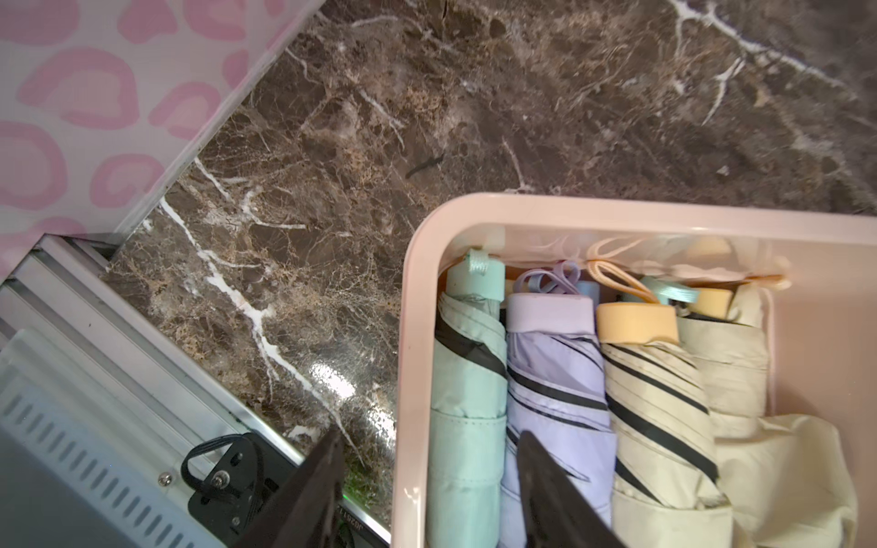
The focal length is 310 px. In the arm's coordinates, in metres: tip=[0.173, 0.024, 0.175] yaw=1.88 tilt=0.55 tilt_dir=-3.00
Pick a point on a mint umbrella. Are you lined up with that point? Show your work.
Mint umbrella: at (467, 379)
Going straight down, the gripper lands at: (423, 419)
Gap right in the image: about 0.028 m
Gap up in the image: about 0.002 m
Image right, in the arm's axes = (cos(yaw), sin(yaw)) = (cos(1.88), sin(1.88)) = (-0.304, 0.953)
Image up, in the arm's axes = (-sin(yaw), cos(yaw)) = (-0.953, -0.304)
Move = gap right * image right + gap up * image up = 0.028 * (-0.304, 0.953) + 0.002 * (-0.953, -0.304) = (-0.010, 0.026) m
Target = tip + move = (0.173, 0.024) + (-0.010, 0.026) = (0.163, 0.050) m
Distance to move = sqrt((-0.010)^2 + 0.026^2) = 0.028 m
Lined up (within 0.02 m)? 0.028 >= 0.02, so no
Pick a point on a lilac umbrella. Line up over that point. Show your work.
Lilac umbrella: at (554, 370)
Going straight down, the gripper lands at: (423, 419)
Gap right in the image: about 0.080 m
Gap up in the image: about 0.004 m
Image right, in the arm's axes = (cos(yaw), sin(yaw)) = (cos(1.88), sin(1.88)) = (-0.304, 0.953)
Image up, in the arm's axes = (-sin(yaw), cos(yaw)) = (-0.953, -0.304)
Move = gap right * image right + gap up * image up = 0.080 * (-0.304, 0.953) + 0.004 * (-0.953, -0.304) = (-0.028, 0.075) m
Target = tip + move = (0.173, 0.024) + (-0.028, 0.075) = (0.145, 0.099) m
Distance to move = sqrt((-0.028)^2 + 0.075^2) = 0.080 m
Lined up to begin with (within 0.02 m)? 0.080 >= 0.02, so no
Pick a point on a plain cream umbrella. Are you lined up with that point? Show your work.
Plain cream umbrella: at (730, 370)
Going straight down, the gripper lands at: (423, 419)
Gap right in the image: about 0.223 m
Gap up in the image: about -0.006 m (as if seen from straight overhead; perspective puts the point's pixel above the landing spot)
Image right, in the arm's axes = (cos(yaw), sin(yaw)) = (cos(1.88), sin(1.88)) = (-0.304, 0.953)
Image up, in the arm's axes = (-sin(yaw), cos(yaw)) = (-0.953, -0.304)
Move = gap right * image right + gap up * image up = 0.223 * (-0.304, 0.953) + (-0.006) * (-0.953, -0.304) = (-0.062, 0.214) m
Target = tip + move = (0.173, 0.024) + (-0.062, 0.214) = (0.111, 0.238) m
Distance to move = sqrt((-0.062)^2 + 0.214^2) = 0.223 m
Lined up (within 0.02 m)? 0.223 >= 0.02, so no
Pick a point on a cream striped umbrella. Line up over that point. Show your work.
Cream striped umbrella: at (655, 393)
Going straight down, the gripper lands at: (423, 419)
Gap right in the image: about 0.133 m
Gap up in the image: about -0.008 m (as if seen from straight overhead; perspective puts the point's pixel above the landing spot)
Image right, in the arm's axes = (cos(yaw), sin(yaw)) = (cos(1.88), sin(1.88)) = (-0.304, 0.953)
Image up, in the arm's axes = (-sin(yaw), cos(yaw)) = (-0.953, -0.304)
Move = gap right * image right + gap up * image up = 0.133 * (-0.304, 0.953) + (-0.008) * (-0.953, -0.304) = (-0.033, 0.129) m
Target = tip + move = (0.173, 0.024) + (-0.033, 0.129) = (0.140, 0.153) m
Distance to move = sqrt((-0.033)^2 + 0.129^2) = 0.133 m
Lined up to begin with (within 0.02 m)? 0.133 >= 0.02, so no
